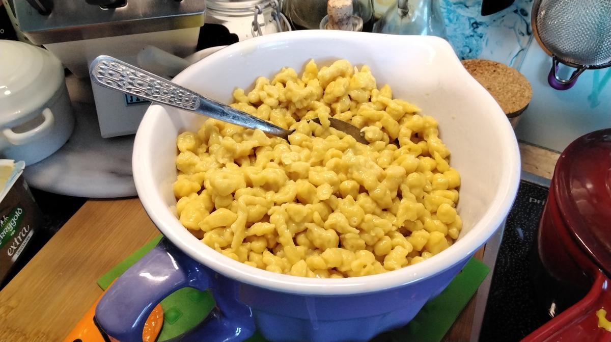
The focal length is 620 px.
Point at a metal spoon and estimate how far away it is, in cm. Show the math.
Location: (187, 97)
Edges: (89, 70), (365, 143)
Span in pixels = √((365 − 89)² + (143 − 70)²) = 285 px
Physical span ≈ 17.9 cm
Depth = focal length × physical span / span in pixels = 620 × 17.9 / 285 = 38.9 cm
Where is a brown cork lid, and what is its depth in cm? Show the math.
Location: (501, 84)
Edges: (465, 59), (527, 104)
Span in pixels = √((527 − 465)² + (104 − 59)²) = 77 px
Physical span ≈ 7.8 cm
Depth = focal length × physical span / span in pixels = 620 × 7.8 / 77 = 62.8 cm
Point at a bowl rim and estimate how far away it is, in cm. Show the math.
Location: (336, 284)
Edges: (141, 201), (520, 174)
Span in pixels = √((520 − 141)² + (201 − 174)²) = 380 px
Physical span ≈ 20.8 cm
Depth = focal length × physical span / span in pixels = 620 × 20.8 / 380 = 33.9 cm
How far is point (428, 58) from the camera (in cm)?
45.2
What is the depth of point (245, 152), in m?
0.42
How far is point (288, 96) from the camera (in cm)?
45.4
